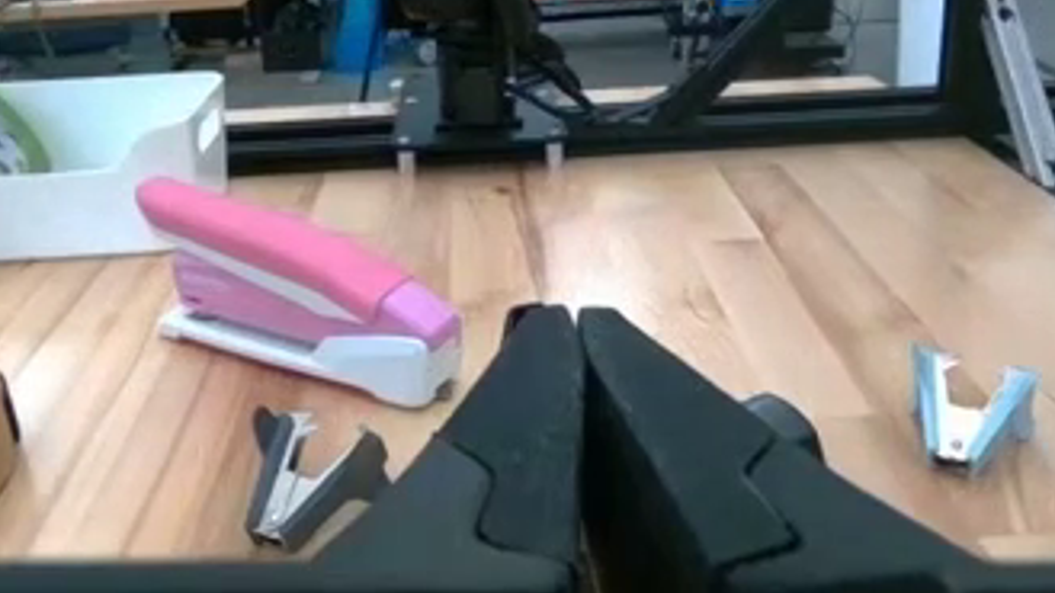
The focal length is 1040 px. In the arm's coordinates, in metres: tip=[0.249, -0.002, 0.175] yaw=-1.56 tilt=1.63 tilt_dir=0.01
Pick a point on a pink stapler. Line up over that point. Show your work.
Pink stapler: at (296, 299)
Where the gripper would land: below the image
Offset right in the image ~ -0.103 m
Offset up in the image ~ 0.338 m
Image right, in the arm's axes = (cos(yaw), sin(yaw)) = (cos(-1.56), sin(-1.56)) = (0.011, -1.000)
Image up, in the arm's axes = (-sin(yaw), cos(yaw)) = (1.000, 0.011)
Move = offset right * image right + offset up * image up = -0.103 * (0.011, -1.000) + 0.338 * (1.000, 0.011) = (0.337, 0.107) m
Target = tip + move = (0.249, -0.002) + (0.337, 0.107) = (0.586, 0.105) m
Distance to move = sqrt(0.337**2 + 0.107**2) = 0.354 m
Lined up already (within 0.02 m)? 0.354 >= 0.02, so no
